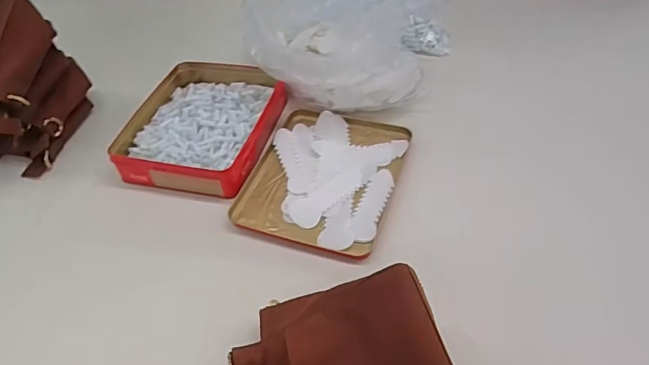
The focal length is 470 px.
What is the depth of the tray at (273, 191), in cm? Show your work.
Edges: (230, 207), (373, 247)
True size ≈ 21.5 cm
Size in the image = √((373 - 230)² + (247 - 207)²) = 148 px
Distance = focal length · true size / size in the image = 470 · 21.5 / 148 = 68.3 cm
